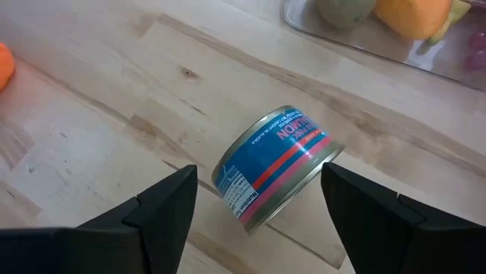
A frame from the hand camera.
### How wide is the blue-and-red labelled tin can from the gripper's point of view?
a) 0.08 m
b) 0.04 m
b

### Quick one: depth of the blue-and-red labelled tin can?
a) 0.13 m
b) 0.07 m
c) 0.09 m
a

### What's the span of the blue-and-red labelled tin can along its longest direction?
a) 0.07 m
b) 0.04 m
a

